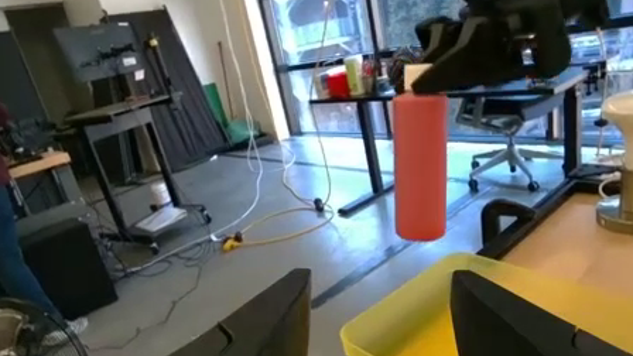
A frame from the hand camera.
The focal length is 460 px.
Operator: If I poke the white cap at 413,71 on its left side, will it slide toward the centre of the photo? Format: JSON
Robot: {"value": "no"}
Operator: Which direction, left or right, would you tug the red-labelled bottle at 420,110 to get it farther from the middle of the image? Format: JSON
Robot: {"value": "right"}
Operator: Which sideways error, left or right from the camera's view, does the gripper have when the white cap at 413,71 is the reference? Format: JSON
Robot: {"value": "left"}
